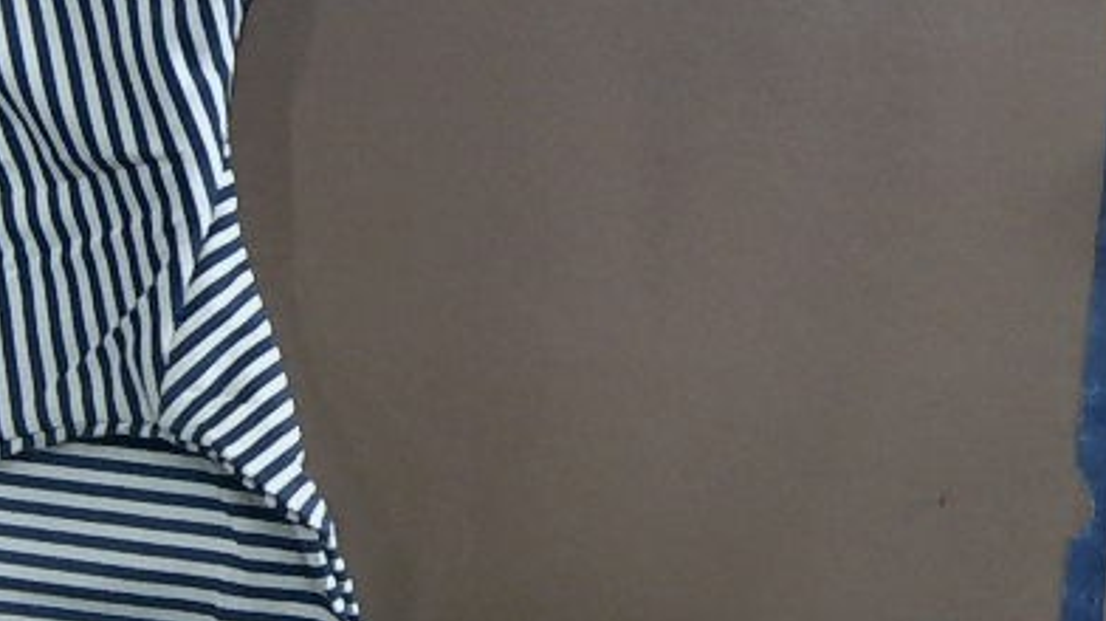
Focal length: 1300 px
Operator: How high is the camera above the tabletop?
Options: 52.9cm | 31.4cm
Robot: 31.4cm
